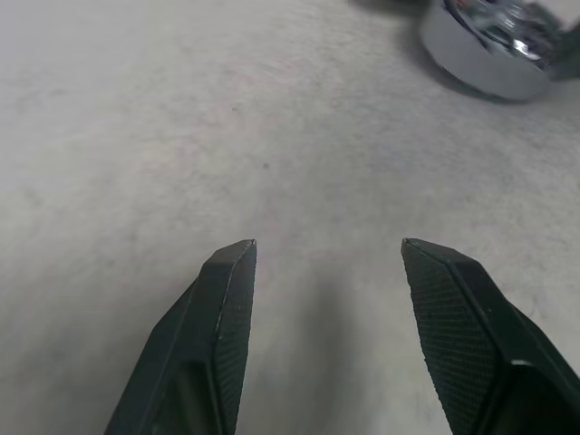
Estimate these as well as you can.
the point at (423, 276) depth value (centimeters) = 9.5
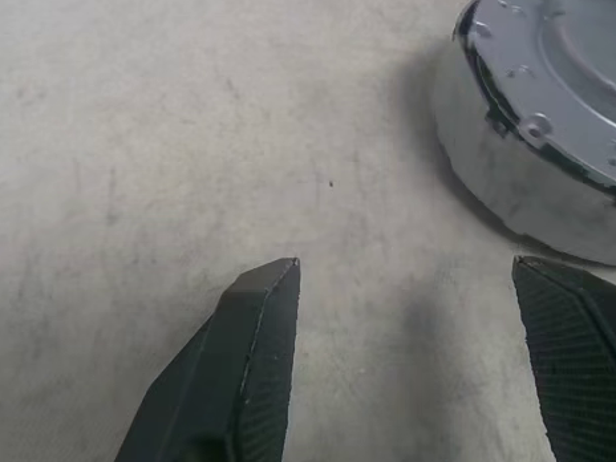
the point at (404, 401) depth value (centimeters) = 10.8
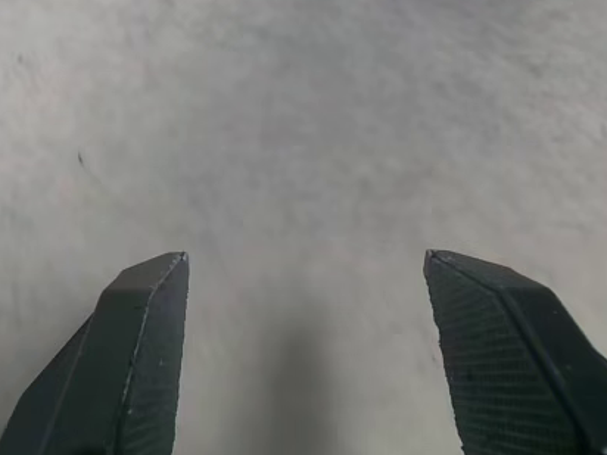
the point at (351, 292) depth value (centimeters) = 12.4
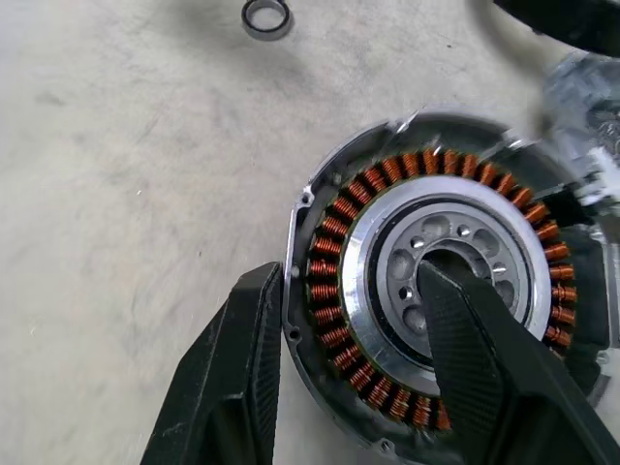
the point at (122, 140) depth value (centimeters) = 12.7
